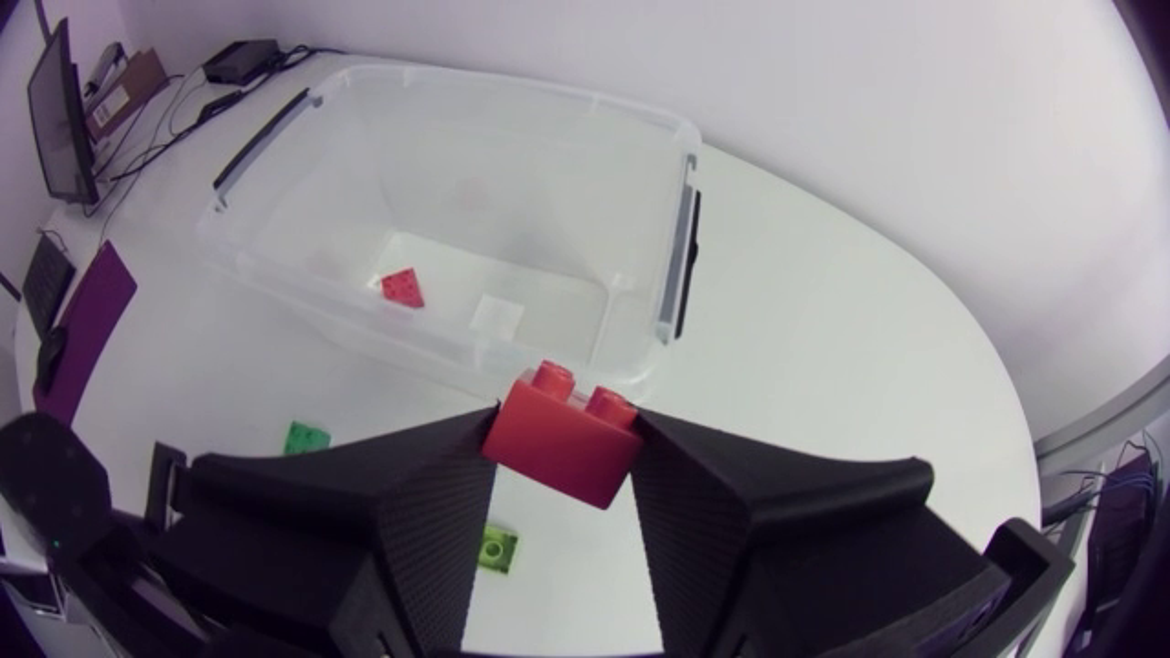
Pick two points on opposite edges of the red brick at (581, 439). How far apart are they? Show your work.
Real span ≈ 3.2 cm
Edges: (504, 402), (631, 463)
Span in pixels = sqrt((631 - 504)^2 + (463 - 402)^2) = 141 px
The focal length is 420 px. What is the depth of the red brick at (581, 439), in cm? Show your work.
Distance = focal length * real span / span in pixels = 420 * 3.2 / 141 = 9.5 cm
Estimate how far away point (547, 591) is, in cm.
25.0
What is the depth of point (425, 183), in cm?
33.4
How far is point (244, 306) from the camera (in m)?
0.343
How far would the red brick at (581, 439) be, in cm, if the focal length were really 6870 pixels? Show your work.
Distance = focal length * real span / span in pixels = 6870 * 3.2 / 141 = 155.9 cm
